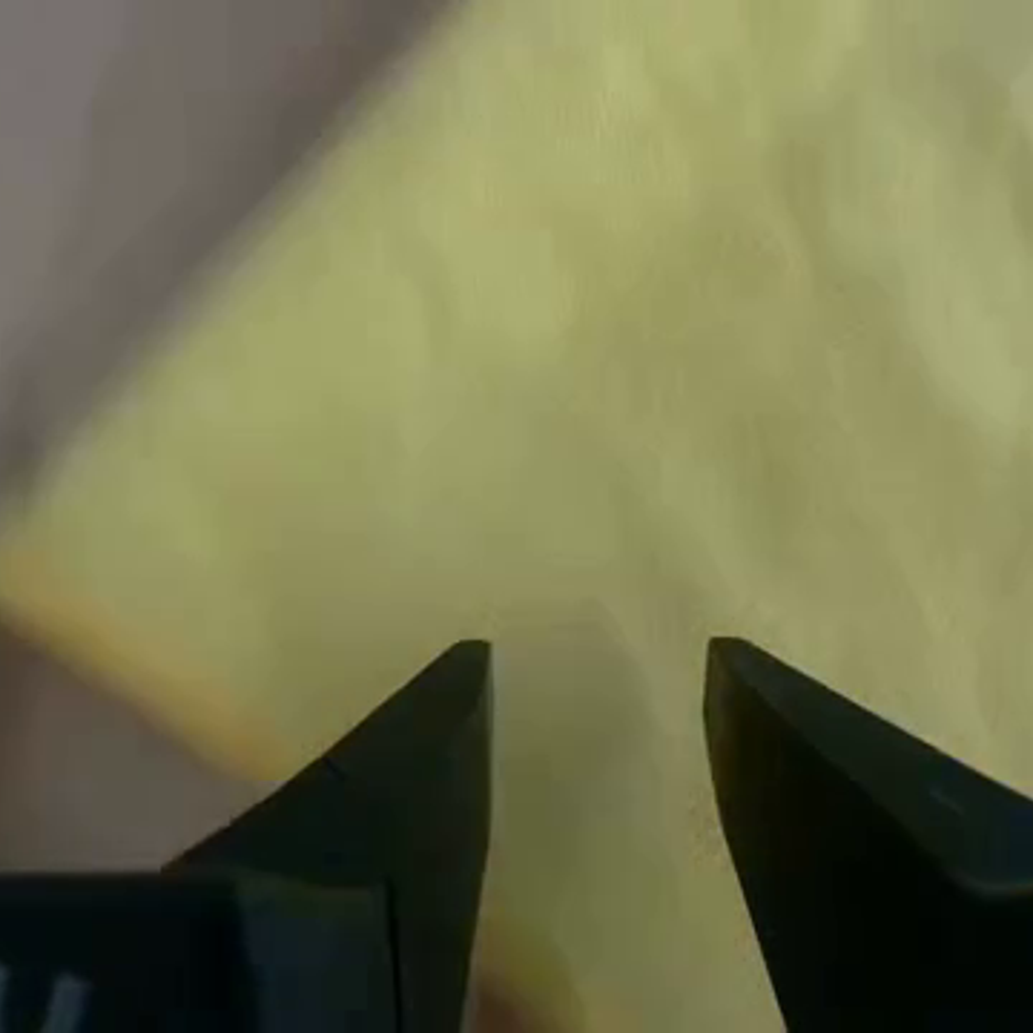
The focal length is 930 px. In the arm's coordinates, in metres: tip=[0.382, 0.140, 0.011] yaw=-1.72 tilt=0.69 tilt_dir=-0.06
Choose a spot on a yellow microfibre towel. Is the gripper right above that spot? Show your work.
Yellow microfibre towel: pixel (833, 328)
Spot straight below the gripper: (607, 697)
Gap right in the image ~ 0.035 m
Gap up in the image ~ 0.053 m
Image right, in the arm's axes = (cos(yaw), sin(yaw)) = (cos(-1.72), sin(-1.72)) = (-0.149, -0.989)
Image up, in the arm's axes = (-sin(yaw), cos(yaw)) = (0.989, -0.149)
Move = gap right * image right + gap up * image up = 0.035 * (-0.149, -0.989) + 0.053 * (0.989, -0.149) = (0.047, -0.043) m
Target = tip + move = (0.382, 0.140) + (0.047, -0.043) = (0.429, 0.097) m
Length of the move = sqrt(0.047**2 + (-0.043)**2) = 0.064 m
Lined up (within 0.02 m)? 0.064 >= 0.02, so no
